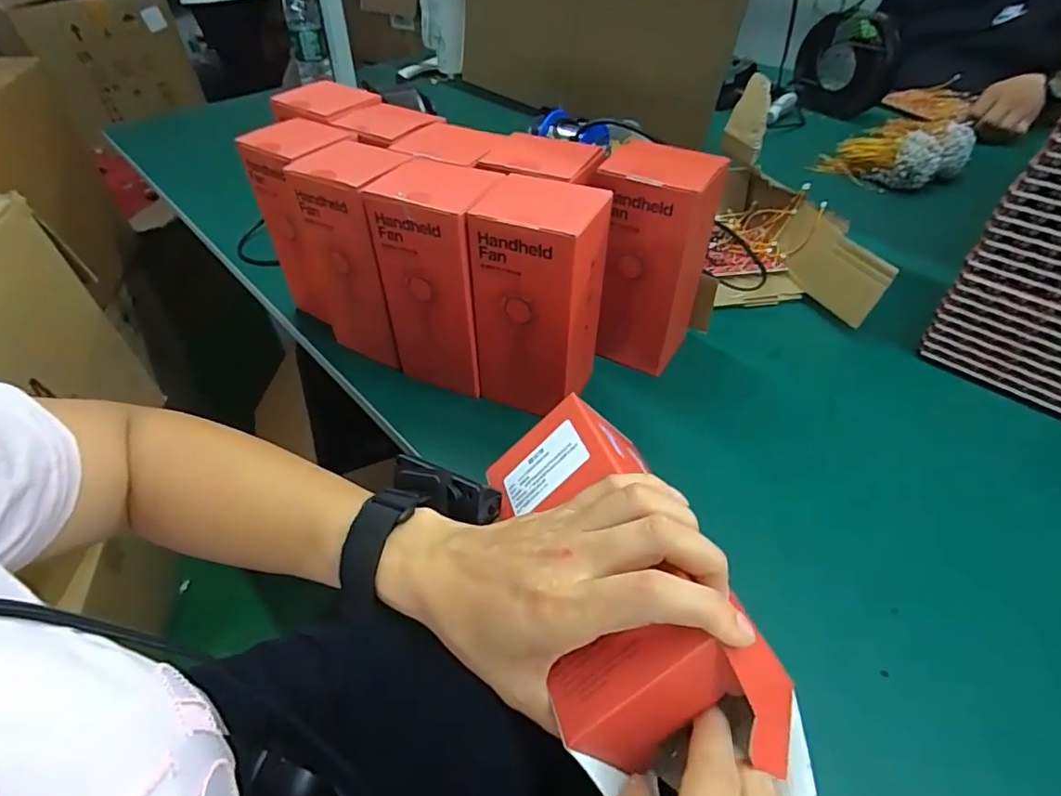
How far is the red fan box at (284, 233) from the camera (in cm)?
54.7
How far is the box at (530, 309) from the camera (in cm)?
44.9
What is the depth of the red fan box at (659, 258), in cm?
48.8
